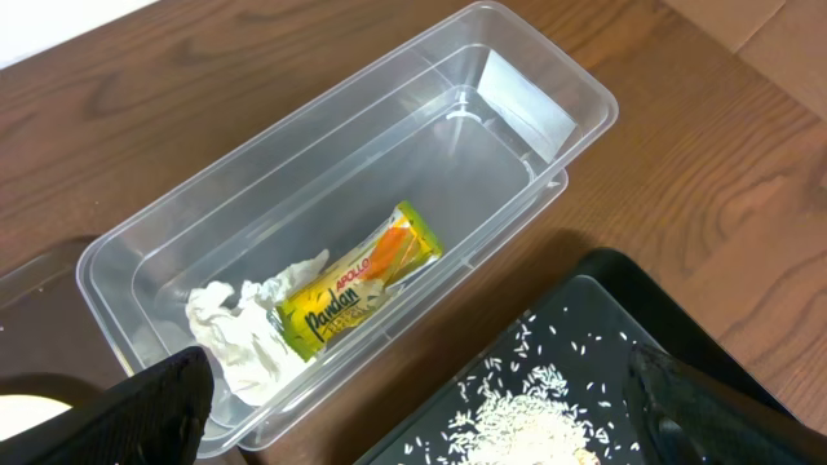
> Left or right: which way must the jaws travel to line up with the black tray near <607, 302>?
Right.
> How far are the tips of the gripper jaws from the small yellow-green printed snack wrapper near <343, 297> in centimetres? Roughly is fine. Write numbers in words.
Twenty-one centimetres.
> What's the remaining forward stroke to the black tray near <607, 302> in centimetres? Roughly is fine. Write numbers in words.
Twenty centimetres.
